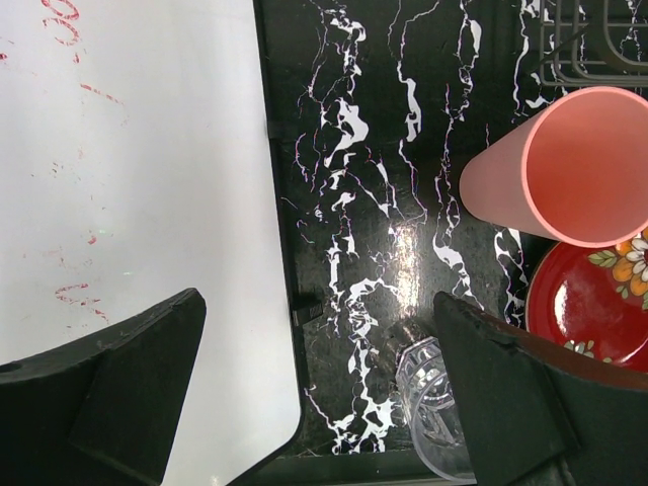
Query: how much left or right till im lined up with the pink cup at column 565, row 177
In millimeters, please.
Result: right 179 mm
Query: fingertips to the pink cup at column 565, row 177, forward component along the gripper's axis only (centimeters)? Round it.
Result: 15 cm
